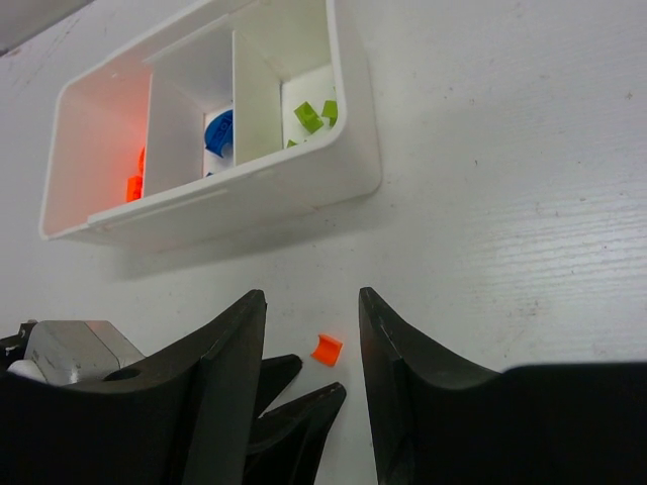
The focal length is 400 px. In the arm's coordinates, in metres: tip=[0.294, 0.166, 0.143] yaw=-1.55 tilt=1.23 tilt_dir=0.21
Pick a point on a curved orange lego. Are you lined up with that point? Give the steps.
Curved orange lego: pixel (329, 349)
Going straight down, the gripper lands at: (409, 327)
Error right in the picture ≈ -0.055 m
Error up in the picture ≈ -0.011 m
Picture right, in the arm's axes = (cos(yaw), sin(yaw)) = (cos(-1.55), sin(-1.55)) = (0.021, -1.000)
Picture up, in the arm's axes = (-sin(yaw), cos(yaw)) = (1.000, 0.021)
Move = error right × picture right + error up × picture up = -0.055 × (0.021, -1.000) + (-0.011) × (1.000, 0.021) = (-0.012, 0.055) m
Goal = tip + move = (0.294, 0.166) + (-0.012, 0.055) = (0.282, 0.221) m
Length of the move = √((-0.012)² + 0.055²) = 0.056 m
Lined up (within 0.02 m)? 0.056 ≥ 0.02, so no
